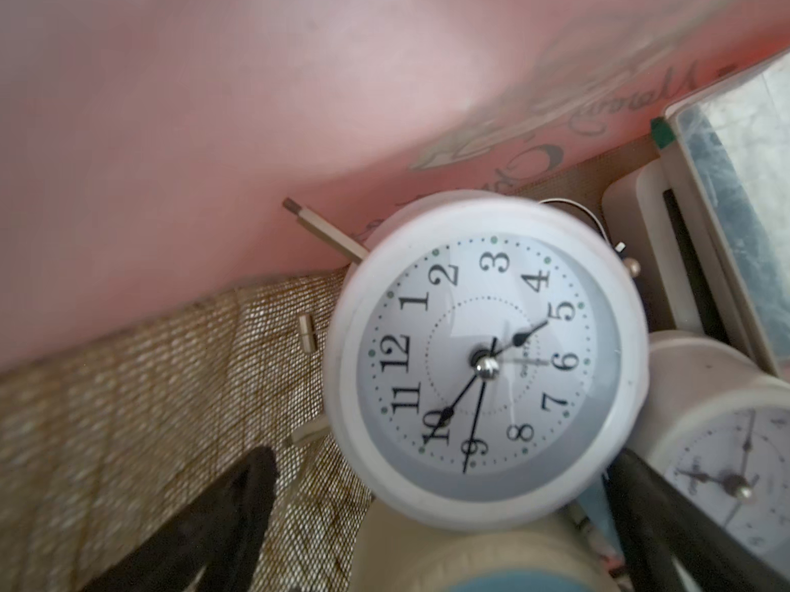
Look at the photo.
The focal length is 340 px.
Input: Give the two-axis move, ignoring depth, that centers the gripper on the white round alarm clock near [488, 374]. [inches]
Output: 0.5 right and 1.1 up
